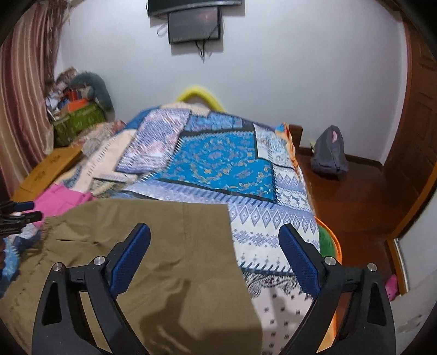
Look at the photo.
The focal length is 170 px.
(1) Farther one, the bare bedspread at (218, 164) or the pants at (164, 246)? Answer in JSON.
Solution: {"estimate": "bare bedspread"}
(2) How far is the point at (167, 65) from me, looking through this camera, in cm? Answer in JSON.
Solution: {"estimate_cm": 115.1}
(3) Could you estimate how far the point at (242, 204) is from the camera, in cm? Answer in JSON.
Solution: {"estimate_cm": 30.5}
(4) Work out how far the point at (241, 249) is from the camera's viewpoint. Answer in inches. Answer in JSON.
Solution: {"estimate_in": 9.8}
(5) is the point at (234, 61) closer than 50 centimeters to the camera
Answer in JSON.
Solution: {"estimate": false}
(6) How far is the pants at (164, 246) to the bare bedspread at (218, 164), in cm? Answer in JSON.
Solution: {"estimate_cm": 22.8}
